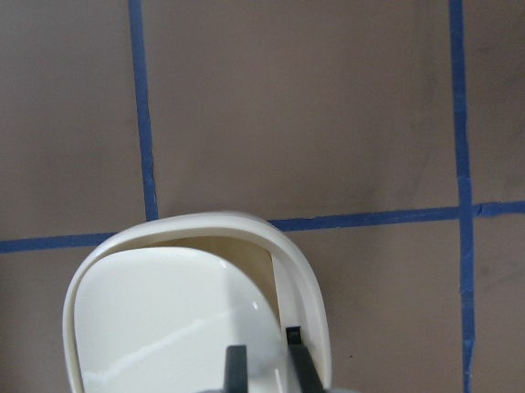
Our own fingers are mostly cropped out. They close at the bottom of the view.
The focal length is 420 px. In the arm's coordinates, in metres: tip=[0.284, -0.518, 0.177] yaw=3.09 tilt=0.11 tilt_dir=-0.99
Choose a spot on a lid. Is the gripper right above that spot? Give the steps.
Lid: at (170, 328)
Going straight down, the gripper lands at: (267, 350)
Gap right in the picture ≈ -0.045 m
Gap up in the picture ≈ 0.008 m
Picture right, in the arm's axes = (cos(yaw), sin(yaw)) = (cos(3.09), sin(3.09)) = (-0.999, 0.052)
Picture up, in the arm's axes = (-sin(yaw), cos(yaw)) = (-0.052, -0.999)
Move = gap right × picture right + gap up × picture up = -0.045 × (-0.999, 0.052) + 0.008 × (-0.052, -0.999) = (0.045, -0.010) m
New position = tip + move = (0.284, -0.518) + (0.045, -0.010) = (0.329, -0.528) m
Distance to move = √(0.045² + (-0.010)²) = 0.046 m
Lined up (within 0.02 m)? 0.046 ≥ 0.02, so no
